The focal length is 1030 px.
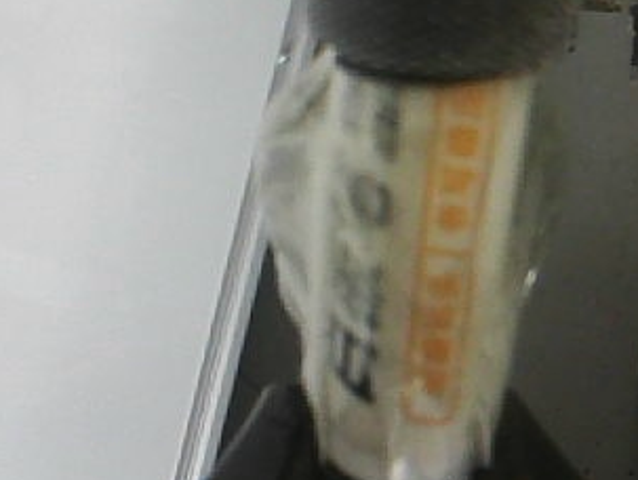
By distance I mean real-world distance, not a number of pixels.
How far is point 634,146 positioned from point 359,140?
96.3cm

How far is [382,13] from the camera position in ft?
0.258

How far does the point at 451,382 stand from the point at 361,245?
17mm

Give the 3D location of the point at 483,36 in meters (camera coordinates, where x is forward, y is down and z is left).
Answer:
(0.078, -0.016, -0.013)

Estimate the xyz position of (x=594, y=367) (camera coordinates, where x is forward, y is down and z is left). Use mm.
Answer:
(1004, 126, -272)

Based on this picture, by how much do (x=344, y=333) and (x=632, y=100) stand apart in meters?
0.958

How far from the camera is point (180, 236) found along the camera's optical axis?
34.3cm

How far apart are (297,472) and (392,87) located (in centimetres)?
4.1

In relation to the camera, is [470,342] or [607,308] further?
[607,308]

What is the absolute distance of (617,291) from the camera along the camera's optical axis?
99.9 centimetres

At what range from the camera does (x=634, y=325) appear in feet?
3.266

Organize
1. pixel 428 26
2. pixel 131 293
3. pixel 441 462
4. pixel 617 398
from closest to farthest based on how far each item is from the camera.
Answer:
1. pixel 428 26
2. pixel 441 462
3. pixel 131 293
4. pixel 617 398

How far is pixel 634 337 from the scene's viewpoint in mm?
996

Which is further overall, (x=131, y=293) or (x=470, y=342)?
(x=131, y=293)

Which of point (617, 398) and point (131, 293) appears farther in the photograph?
point (617, 398)

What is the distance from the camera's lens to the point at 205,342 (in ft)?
1.134

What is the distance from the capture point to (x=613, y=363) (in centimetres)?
100.0

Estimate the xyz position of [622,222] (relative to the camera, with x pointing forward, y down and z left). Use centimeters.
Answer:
(99.8, -1.8, -29.8)

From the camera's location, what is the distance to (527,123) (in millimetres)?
86

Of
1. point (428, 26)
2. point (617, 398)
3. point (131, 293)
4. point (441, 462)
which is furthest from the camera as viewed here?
point (617, 398)

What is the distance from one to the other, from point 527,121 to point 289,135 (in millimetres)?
21

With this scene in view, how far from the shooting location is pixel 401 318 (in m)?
0.094

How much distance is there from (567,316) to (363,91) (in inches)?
37.87
